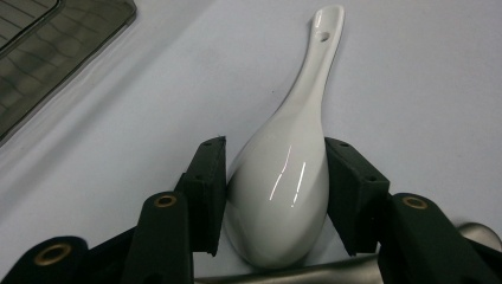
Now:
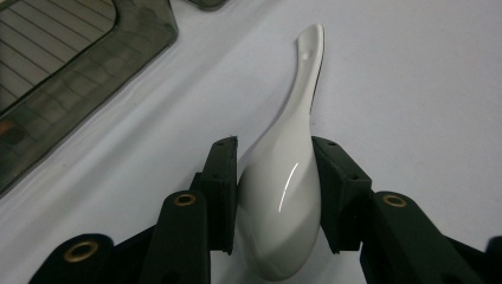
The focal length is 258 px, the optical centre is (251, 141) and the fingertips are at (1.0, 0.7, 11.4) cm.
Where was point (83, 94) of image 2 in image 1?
[38, 76]
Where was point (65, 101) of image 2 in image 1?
[19, 83]
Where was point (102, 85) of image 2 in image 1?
[58, 67]
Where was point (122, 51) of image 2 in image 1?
[77, 30]
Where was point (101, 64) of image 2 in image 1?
[54, 44]
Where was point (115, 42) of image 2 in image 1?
[65, 20]
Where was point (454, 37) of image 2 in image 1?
out of view
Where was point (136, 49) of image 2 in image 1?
[93, 27]
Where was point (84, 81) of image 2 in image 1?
[39, 62]
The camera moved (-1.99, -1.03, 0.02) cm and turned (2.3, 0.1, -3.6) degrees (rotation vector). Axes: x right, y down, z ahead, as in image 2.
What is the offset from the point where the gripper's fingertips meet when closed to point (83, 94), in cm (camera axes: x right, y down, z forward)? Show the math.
In image 1: (38, 76)
Lens distortion: small
Without the rotation = (38, 76) rotated by (-2.3, -0.1, 3.6) degrees = (44, 74)
Parallax in x = 44 - 83 = -39 px
Pixels from centre = 44 - 251 = -207 px
Depth = (focal length × move right - pixels from centre × move ahead) / parallax = (258 × (-1.99) - (-207) × 0.02) / (-39) = (-513.42 - (-4.14)) / (-39) = -509.28 / (-39) = 13.1 cm
Right of the camera = (x - centre x) × depth / focal length = (83 - 251) × 13.1 / 258 = -8.5 cm
Down from the camera = (y - centre y) × depth / focal length = (94 - 141) × 13.1 / 258 = -2.4 cm
Offset = (right, down, depth) - fingertips = (-8.5, -2.4, 13.1) - (1.0, 0.7, 11.4) = (-9.5, -3.1, 1.7) cm
Between the fingers? no
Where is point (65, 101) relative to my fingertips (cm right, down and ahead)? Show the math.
In image 1: (19, 83)
Lens distortion: small
Without the rotation = (19, 83) rotated by (-2.3, -0.1, 3.6) degrees = (24, 79)
Parallax in x = 24 - 65 = -41 px
Pixels from centre = 24 - 251 = -227 px
Depth = (focal length × move right - pixels from centre × move ahead) / parallax = (258 × (-1.99) - (-227) × 0.02) / (-41) = (-513.42 - (-4.54)) / (-41) = -508.88 / (-41) = 12.4 cm
Right of the camera = (x - centre x) × depth / focal length = (65 - 251) × 12.4 / 258 = -8.9 cm
Down from the camera = (y - centre y) × depth / focal length = (101 - 141) × 12.4 / 258 = -1.9 cm
Offset = (right, down, depth) - fingertips = (-8.9, -1.9, 12.4) - (1.0, 0.7, 11.4) = (-9.9, -2.6, 1.0) cm
Between the fingers? no
